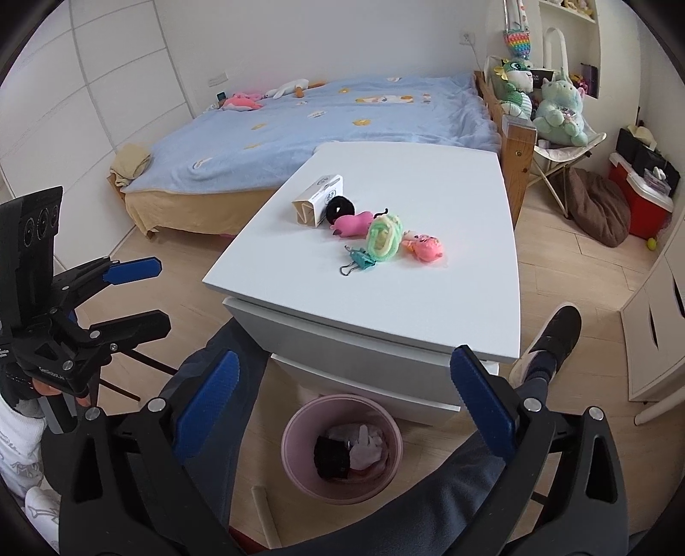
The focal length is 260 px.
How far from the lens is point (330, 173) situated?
1.340 ft

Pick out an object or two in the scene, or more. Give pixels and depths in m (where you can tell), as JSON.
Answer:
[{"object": "pink bin", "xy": [295, 427], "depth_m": 0.433}, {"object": "brown cushion", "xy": [599, 205]}, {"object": "small milk carton", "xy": [318, 198], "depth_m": 0.292}]

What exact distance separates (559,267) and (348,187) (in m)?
0.89

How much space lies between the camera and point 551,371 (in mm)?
440

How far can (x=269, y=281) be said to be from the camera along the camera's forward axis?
275mm

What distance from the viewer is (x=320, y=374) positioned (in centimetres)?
42.5

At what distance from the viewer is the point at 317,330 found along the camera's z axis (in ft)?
0.91

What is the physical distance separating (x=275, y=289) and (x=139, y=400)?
95.0cm

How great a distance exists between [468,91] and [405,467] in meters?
1.46

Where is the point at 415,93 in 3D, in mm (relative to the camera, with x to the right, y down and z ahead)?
(353, -893, 1020)

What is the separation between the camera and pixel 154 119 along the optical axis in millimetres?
1504

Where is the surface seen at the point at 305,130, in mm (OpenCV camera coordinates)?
(-135, -528, 837)

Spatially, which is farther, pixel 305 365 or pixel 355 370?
pixel 305 365

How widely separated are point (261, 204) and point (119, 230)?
169.9 centimetres

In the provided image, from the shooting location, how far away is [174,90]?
1540 mm

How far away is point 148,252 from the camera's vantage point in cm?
132.6

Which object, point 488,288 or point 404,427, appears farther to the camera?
point 404,427

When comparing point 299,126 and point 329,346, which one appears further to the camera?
point 299,126
